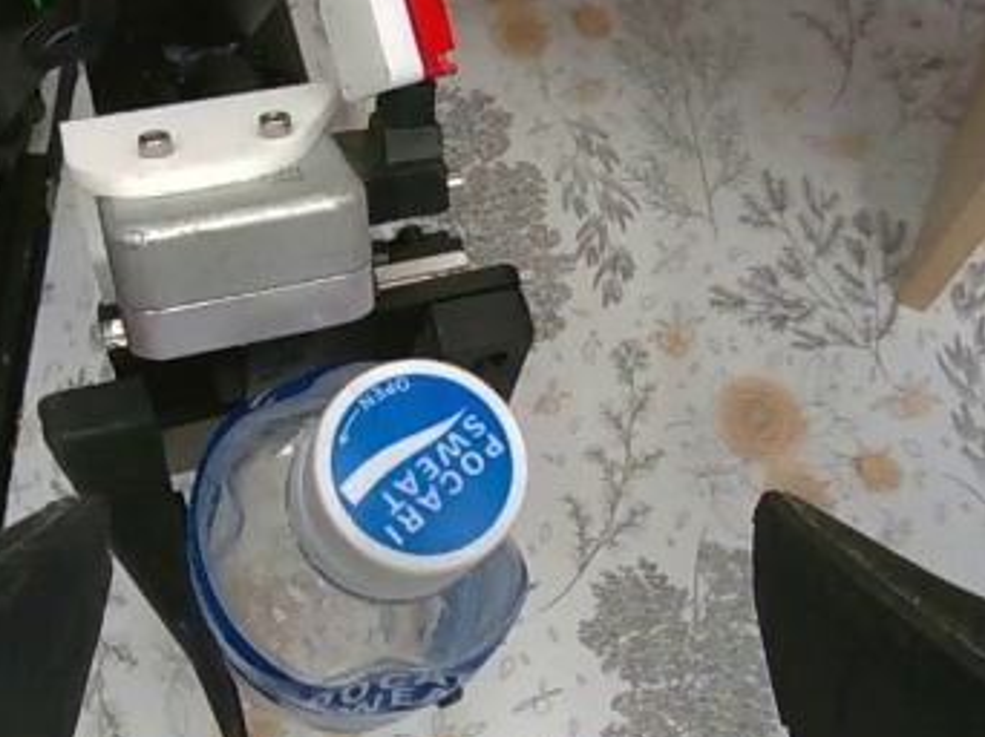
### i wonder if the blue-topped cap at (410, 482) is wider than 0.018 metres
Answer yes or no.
yes

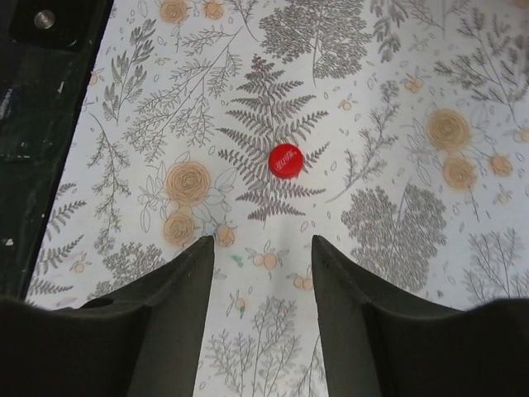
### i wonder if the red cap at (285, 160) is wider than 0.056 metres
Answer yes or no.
no

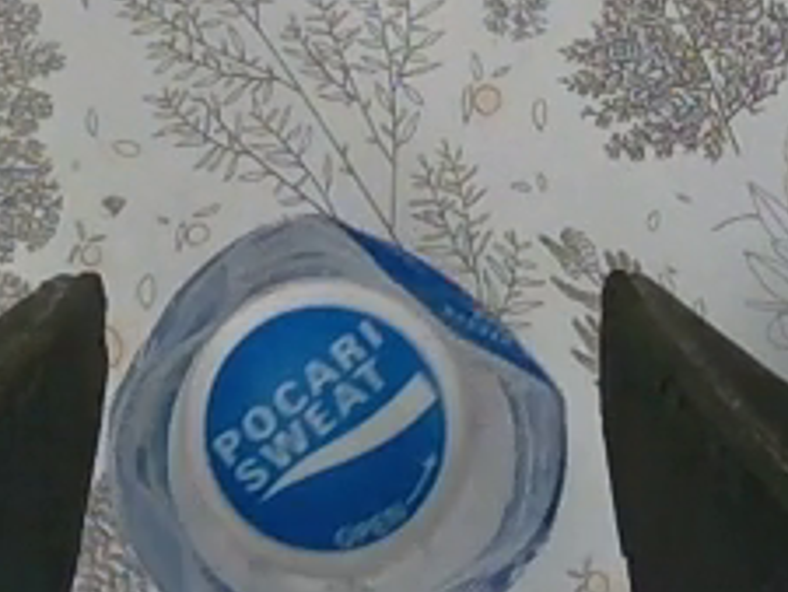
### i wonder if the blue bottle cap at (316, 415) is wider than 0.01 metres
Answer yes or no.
yes

